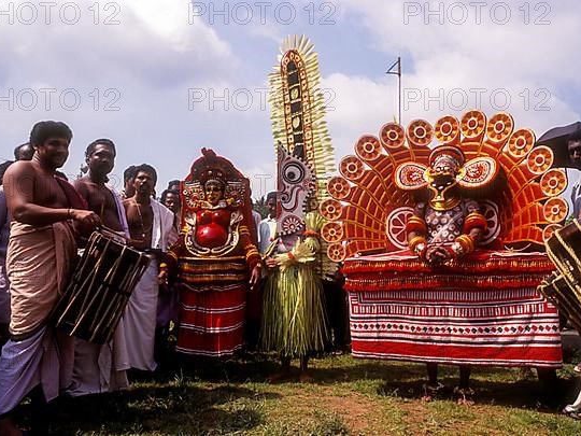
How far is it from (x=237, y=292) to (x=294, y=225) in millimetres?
818

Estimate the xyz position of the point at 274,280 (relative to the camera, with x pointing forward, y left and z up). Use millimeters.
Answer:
(5298, 141, -564)

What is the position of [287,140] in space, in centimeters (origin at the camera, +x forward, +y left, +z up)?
(560, 3, 74)

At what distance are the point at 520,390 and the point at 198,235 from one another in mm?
3093

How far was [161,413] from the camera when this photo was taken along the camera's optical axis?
4.25 metres

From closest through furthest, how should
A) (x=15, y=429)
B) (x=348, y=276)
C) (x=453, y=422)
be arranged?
(x=15, y=429) → (x=453, y=422) → (x=348, y=276)

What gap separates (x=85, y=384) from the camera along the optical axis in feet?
14.3

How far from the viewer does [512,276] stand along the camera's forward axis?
166 inches

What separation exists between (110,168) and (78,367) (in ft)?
4.96

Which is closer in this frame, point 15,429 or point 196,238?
point 15,429

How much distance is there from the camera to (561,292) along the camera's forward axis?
2.92 metres

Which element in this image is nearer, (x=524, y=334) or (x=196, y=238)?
(x=524, y=334)

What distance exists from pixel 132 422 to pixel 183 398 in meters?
0.61

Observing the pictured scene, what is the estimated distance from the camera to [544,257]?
4.13 metres

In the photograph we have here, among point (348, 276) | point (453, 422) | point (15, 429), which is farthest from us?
point (348, 276)

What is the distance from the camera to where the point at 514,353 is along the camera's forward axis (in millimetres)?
4268

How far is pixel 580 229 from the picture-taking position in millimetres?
2780

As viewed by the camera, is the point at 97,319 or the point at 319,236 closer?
the point at 97,319

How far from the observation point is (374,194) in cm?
491

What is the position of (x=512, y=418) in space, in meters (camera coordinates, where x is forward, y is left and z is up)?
(4.06, -1.54, -1.39)

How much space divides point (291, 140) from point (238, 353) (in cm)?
247

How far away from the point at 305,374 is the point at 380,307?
1045 mm

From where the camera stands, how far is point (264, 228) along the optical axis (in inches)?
288
